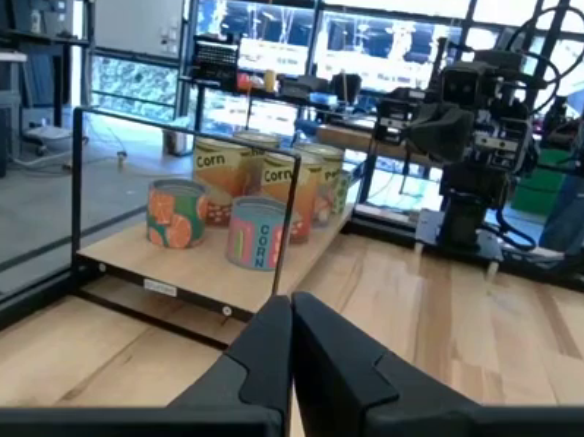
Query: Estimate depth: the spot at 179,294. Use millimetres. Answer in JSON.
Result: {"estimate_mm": 403}
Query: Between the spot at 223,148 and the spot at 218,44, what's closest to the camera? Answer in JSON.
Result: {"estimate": "spot at 223,148"}
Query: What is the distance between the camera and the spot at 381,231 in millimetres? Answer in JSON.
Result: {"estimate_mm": 751}
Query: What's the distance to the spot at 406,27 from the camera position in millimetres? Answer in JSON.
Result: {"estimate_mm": 3661}
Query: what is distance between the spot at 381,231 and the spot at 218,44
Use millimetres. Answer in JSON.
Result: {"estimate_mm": 3228}
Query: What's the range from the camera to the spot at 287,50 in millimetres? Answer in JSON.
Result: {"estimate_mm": 3793}
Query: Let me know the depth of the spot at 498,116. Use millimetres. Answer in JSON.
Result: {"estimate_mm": 619}
